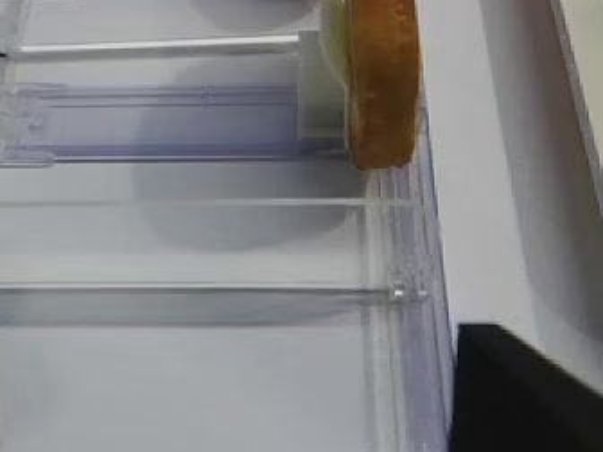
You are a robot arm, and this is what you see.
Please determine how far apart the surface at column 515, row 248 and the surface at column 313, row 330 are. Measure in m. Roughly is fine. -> 0.09 metres
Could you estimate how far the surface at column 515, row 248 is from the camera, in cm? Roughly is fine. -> 36 centimetres
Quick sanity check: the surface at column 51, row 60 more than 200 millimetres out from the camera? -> yes
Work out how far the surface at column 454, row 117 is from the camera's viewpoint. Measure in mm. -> 398 millimetres
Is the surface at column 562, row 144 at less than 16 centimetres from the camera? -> no
